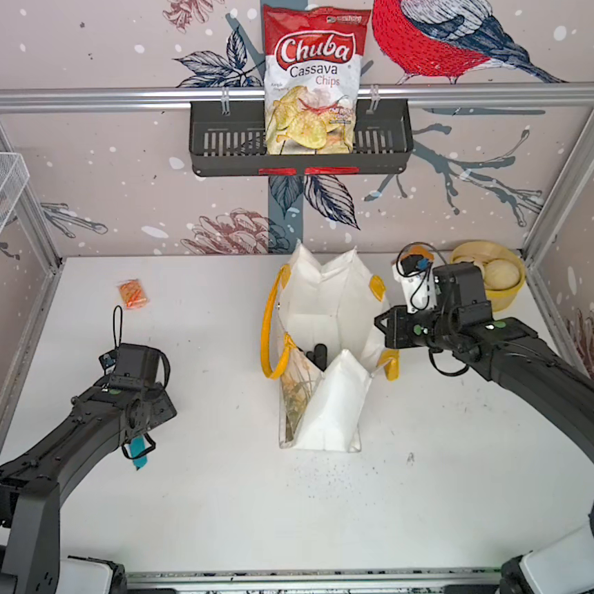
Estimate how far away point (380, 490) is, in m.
0.874
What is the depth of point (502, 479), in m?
0.865
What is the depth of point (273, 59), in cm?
87.1
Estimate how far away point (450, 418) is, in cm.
95.7
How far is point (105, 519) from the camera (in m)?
0.839
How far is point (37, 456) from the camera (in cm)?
50.0
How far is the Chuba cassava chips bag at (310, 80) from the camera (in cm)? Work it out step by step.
Actual size ≈ 16.5 cm
Edges: (263, 80), (358, 80)
Size in pixels = 358 − 263 = 95 px
Focal length ≈ 500 px
Depth = focal length × actual size ÷ size in pixels = 500 × 16.5 ÷ 95 = 86.8 cm
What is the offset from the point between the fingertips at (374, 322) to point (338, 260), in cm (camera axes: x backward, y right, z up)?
-2.8, -5.8, 11.3
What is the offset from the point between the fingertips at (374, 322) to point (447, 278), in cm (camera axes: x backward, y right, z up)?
19.3, 6.1, 7.1
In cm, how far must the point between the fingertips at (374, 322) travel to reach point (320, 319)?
22.2
